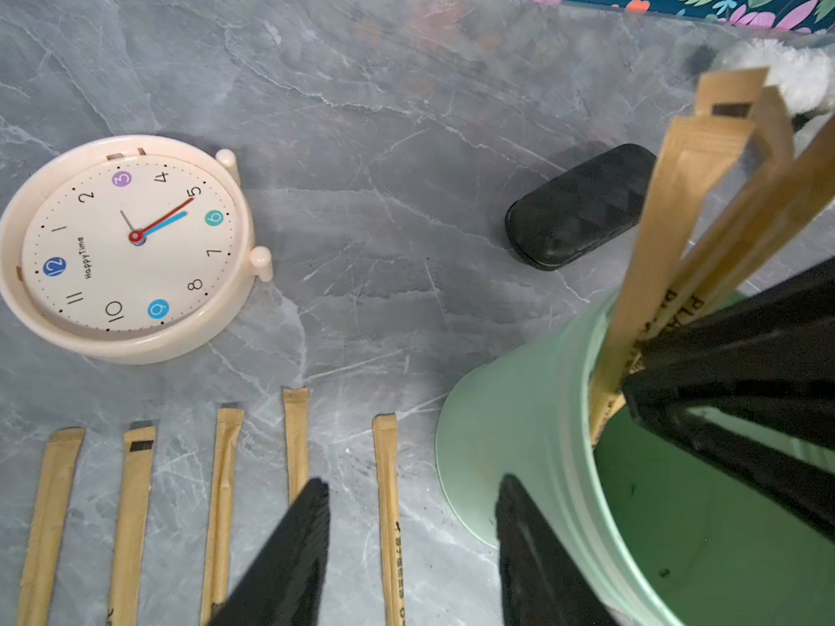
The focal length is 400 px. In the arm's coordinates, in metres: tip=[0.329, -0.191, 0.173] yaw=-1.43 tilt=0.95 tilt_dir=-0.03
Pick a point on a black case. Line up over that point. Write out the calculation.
Black case: at (581, 203)
Spot straight below the gripper: (357, 488)
Offset right in the picture: about 0.149 m
Offset up in the picture: about 0.176 m
Picture right, in the arm's axes = (cos(yaw), sin(yaw)) = (cos(-1.43), sin(-1.43)) = (0.140, -0.990)
Picture up, in the arm's axes = (-sin(yaw), cos(yaw)) = (0.990, 0.140)
Move = offset right * picture right + offset up * picture up = 0.149 * (0.140, -0.990) + 0.176 * (0.990, 0.140) = (0.195, -0.123) m
Target = tip + move = (0.329, -0.191) + (0.195, -0.123) = (0.524, -0.314) m
Distance to move = sqrt(0.195^2 + (-0.123)^2) = 0.231 m
Lined up to begin with (within 0.02 m)? 0.231 >= 0.02, so no
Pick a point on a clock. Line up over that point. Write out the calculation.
Clock: at (129, 248)
Spot straight below the gripper: (357, 488)
Offset right in the picture: about -0.138 m
Offset up in the picture: about 0.114 m
Picture right, in the arm's axes = (cos(yaw), sin(yaw)) = (cos(-1.43), sin(-1.43)) = (0.140, -0.990)
Picture up, in the arm's axes = (-sin(yaw), cos(yaw)) = (0.990, 0.140)
Move = offset right * picture right + offset up * picture up = -0.138 * (0.140, -0.990) + 0.114 * (0.990, 0.140) = (0.094, 0.153) m
Target = tip + move = (0.329, -0.191) + (0.094, 0.153) = (0.423, -0.038) m
Distance to move = sqrt(0.094^2 + 0.153^2) = 0.180 m
Lined up to begin with (within 0.02 m)? 0.180 >= 0.02, so no
